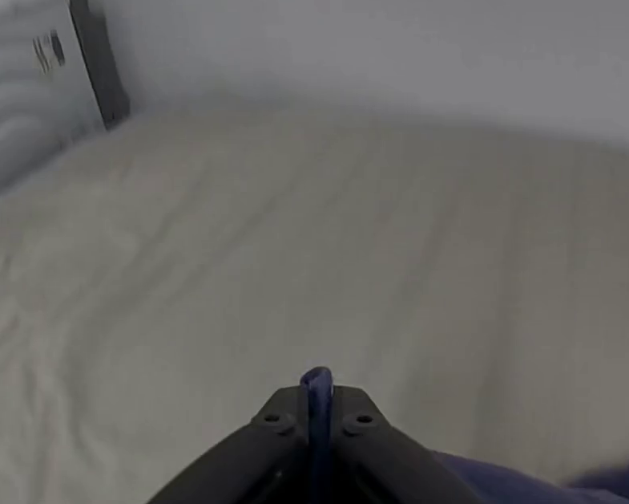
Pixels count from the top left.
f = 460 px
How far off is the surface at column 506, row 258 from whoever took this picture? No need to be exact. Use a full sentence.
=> From the viewpoint of this photo, the surface at column 506, row 258 is 436mm away.
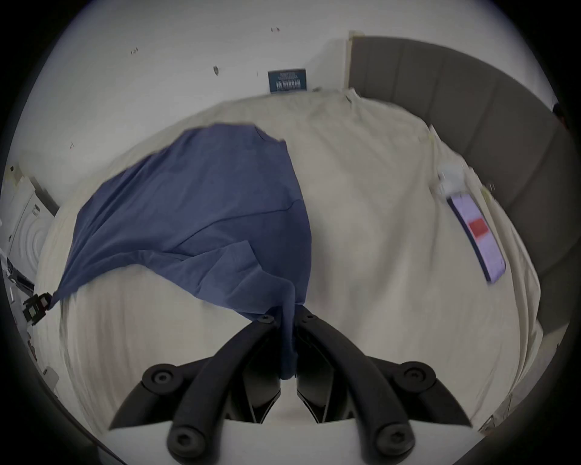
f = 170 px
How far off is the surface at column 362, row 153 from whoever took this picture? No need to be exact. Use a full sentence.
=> From the viewpoint of this photo, the surface at column 362, row 153 is 265mm away.
